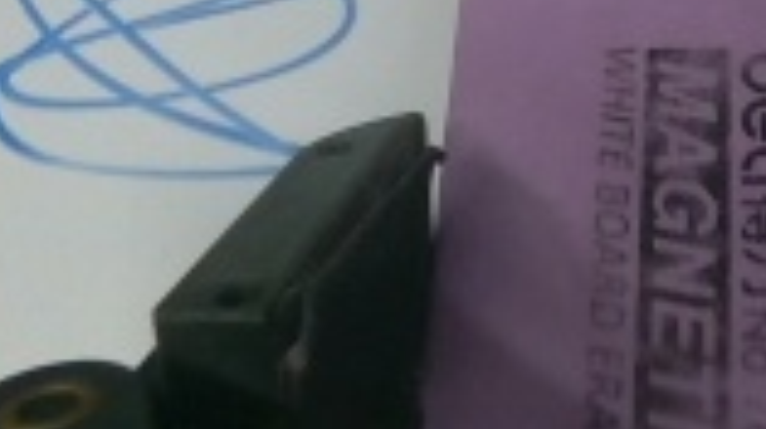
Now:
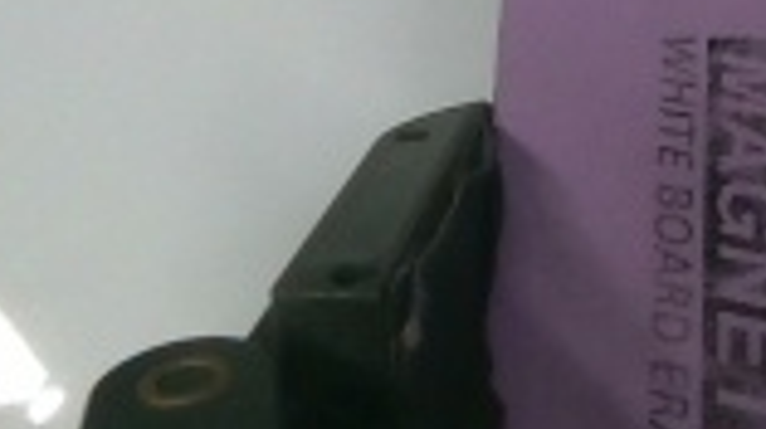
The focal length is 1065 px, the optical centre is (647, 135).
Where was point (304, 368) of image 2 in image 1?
on the gripper
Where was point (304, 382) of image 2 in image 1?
on the gripper
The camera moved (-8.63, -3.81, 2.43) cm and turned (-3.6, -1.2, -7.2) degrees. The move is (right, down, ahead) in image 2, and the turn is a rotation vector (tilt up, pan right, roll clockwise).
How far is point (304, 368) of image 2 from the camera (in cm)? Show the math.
Match in image 1: it moves with the camera, so can't triangulate
Estimated depth ≈ 6.8 cm
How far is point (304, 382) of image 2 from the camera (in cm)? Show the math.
Match in image 1: it moves with the camera, so can't triangulate
Estimated depth ≈ 6.8 cm
